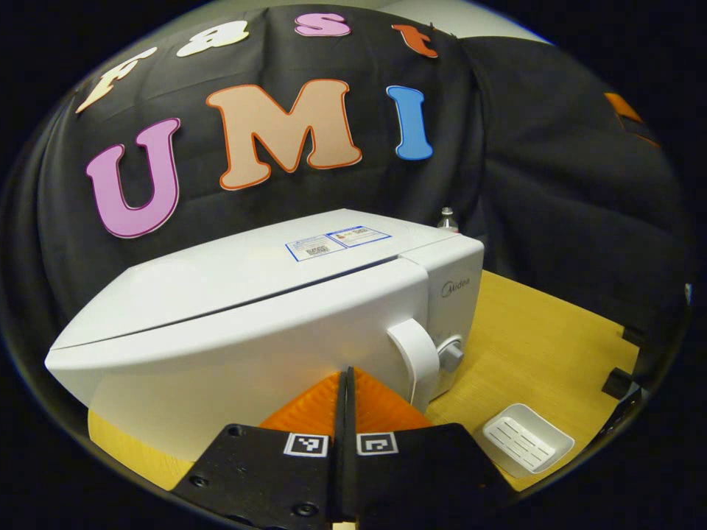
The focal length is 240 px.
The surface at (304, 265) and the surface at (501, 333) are 41.8 cm apart.
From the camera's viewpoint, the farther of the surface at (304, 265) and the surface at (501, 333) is the surface at (501, 333).
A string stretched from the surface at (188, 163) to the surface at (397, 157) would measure 55.1 cm.
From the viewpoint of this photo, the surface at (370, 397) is 10.2 cm away.
